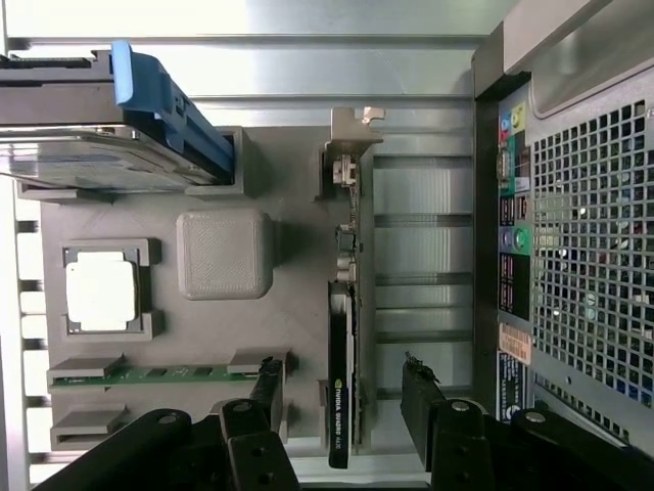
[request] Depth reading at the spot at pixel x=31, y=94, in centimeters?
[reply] Around 11.3 centimeters.
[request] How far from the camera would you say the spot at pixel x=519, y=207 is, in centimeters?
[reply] Around 23.1 centimeters.
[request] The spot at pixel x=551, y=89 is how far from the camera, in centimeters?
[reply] Around 20.8 centimeters.
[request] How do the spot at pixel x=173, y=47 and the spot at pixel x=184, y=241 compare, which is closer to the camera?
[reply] The spot at pixel x=184, y=241.
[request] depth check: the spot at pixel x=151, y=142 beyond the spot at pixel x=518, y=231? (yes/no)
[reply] No.
